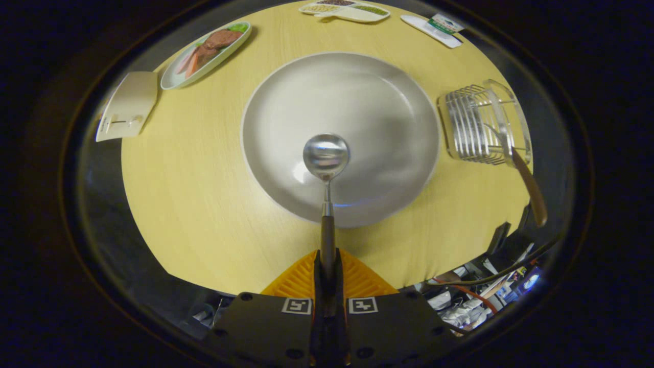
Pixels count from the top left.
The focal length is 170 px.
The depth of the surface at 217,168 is 18cm.
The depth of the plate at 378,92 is 16cm.
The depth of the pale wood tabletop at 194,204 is 19cm.
